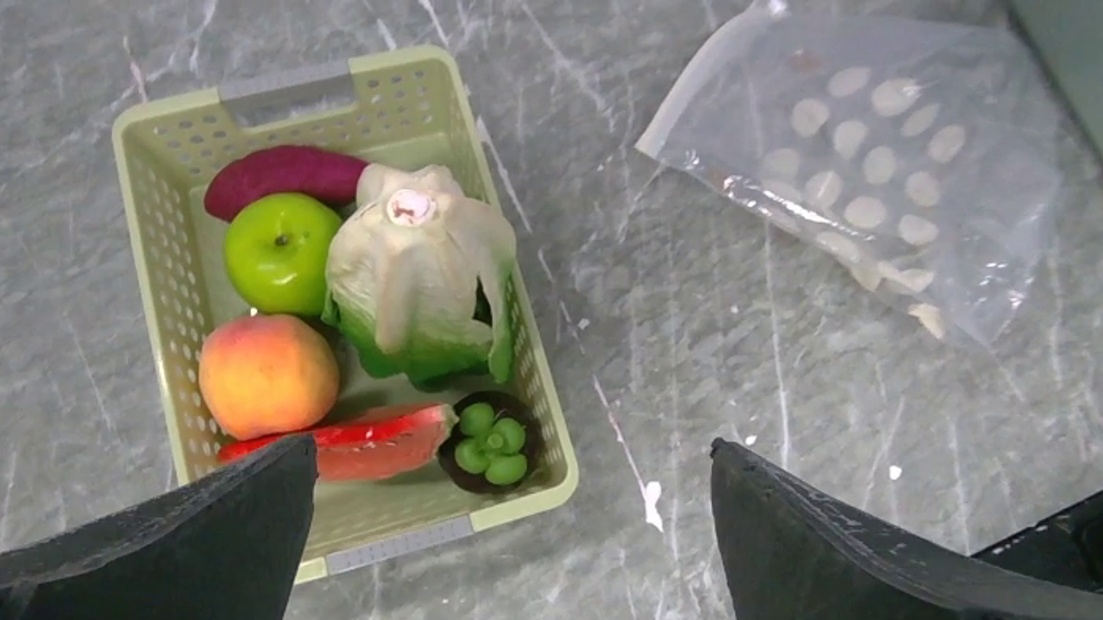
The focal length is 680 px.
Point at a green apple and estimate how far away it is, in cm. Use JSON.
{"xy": [283, 227], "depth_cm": 40.5}
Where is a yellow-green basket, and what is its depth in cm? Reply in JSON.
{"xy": [400, 122], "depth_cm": 47.5}
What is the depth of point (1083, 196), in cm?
53.8
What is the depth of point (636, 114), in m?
0.522
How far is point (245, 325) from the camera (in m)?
0.393
